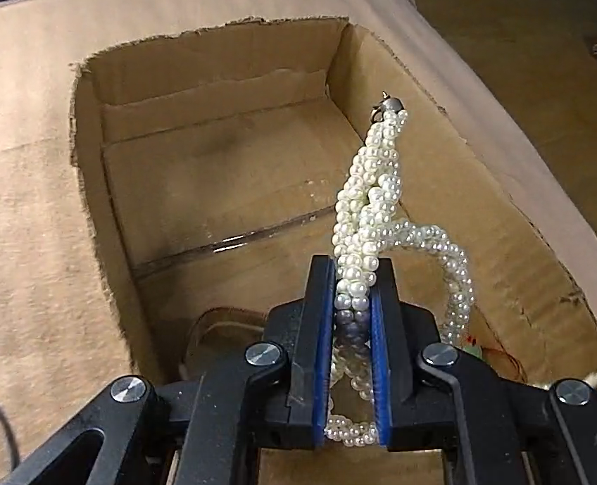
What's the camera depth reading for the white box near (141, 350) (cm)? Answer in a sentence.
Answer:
I don't see the white box anywhere in the frame.
